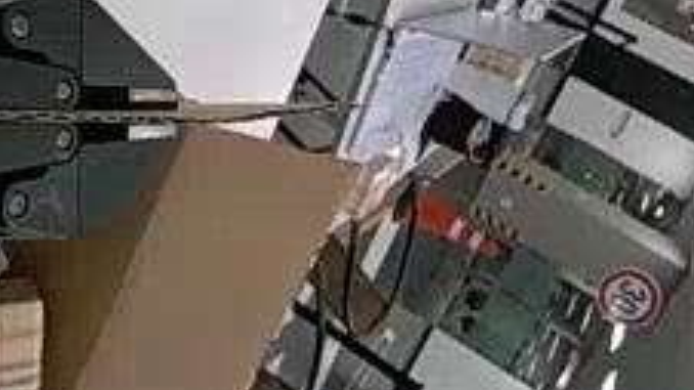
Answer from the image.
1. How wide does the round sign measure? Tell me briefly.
The physical width of the round sign comes out to 0.46 m.
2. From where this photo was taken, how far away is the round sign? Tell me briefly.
Along the camera's viewing axis, the round sign is 4.83 m out.
